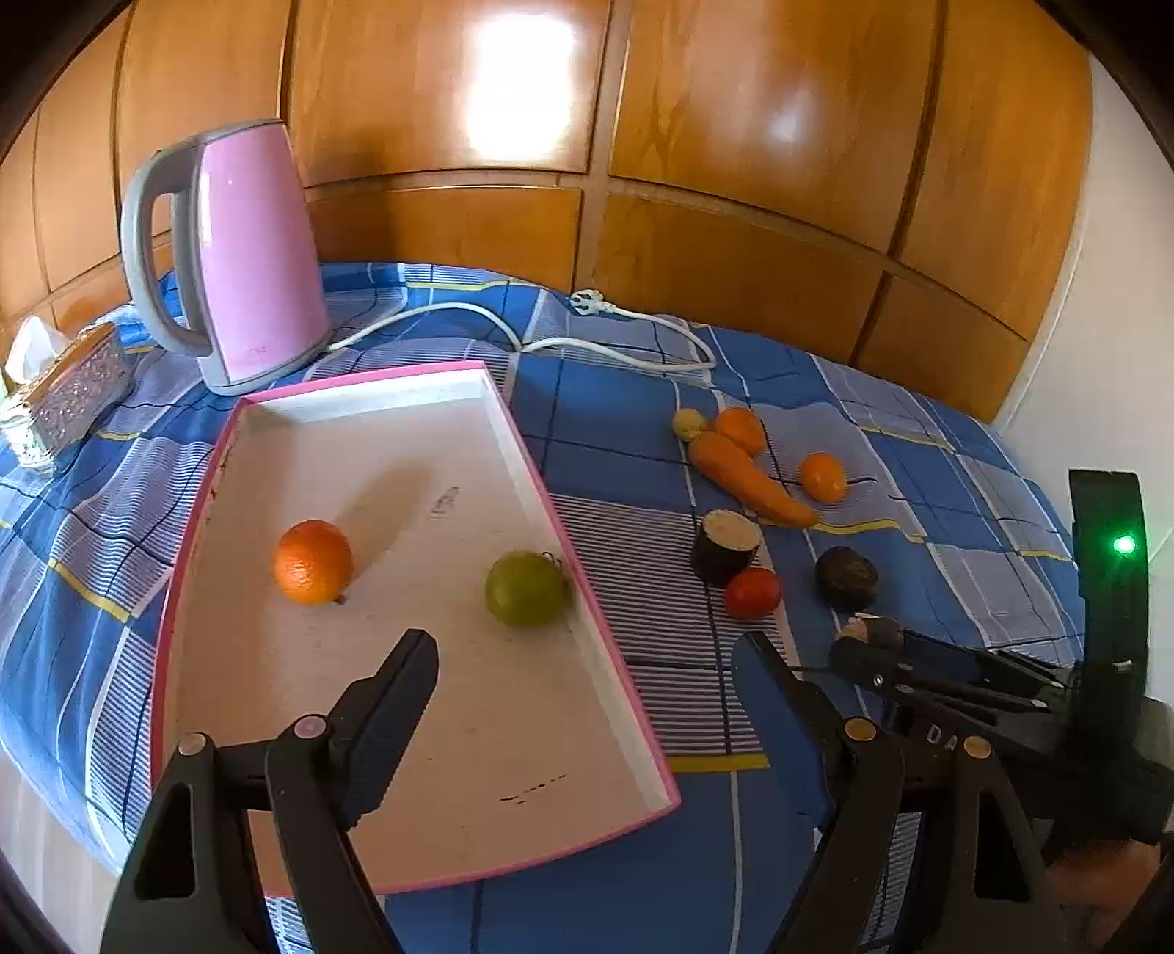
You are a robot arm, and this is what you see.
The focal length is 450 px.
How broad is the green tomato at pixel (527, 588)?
Approximately 3.6 centimetres.

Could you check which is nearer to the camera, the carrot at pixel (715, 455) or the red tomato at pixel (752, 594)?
The red tomato.

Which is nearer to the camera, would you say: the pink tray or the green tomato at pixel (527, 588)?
The pink tray.

